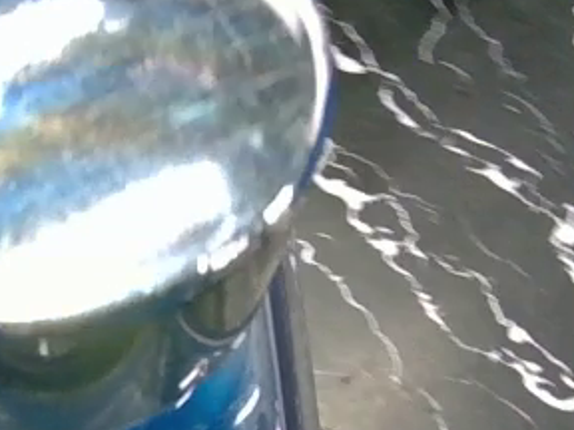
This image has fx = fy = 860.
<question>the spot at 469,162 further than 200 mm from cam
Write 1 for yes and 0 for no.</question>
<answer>1</answer>
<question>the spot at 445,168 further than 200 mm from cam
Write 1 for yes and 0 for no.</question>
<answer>1</answer>
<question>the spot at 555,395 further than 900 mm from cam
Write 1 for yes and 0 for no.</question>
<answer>0</answer>
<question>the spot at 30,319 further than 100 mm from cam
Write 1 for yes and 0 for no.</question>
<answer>0</answer>
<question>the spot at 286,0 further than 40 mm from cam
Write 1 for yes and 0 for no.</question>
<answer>1</answer>
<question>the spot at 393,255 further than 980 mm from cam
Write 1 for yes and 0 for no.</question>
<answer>0</answer>
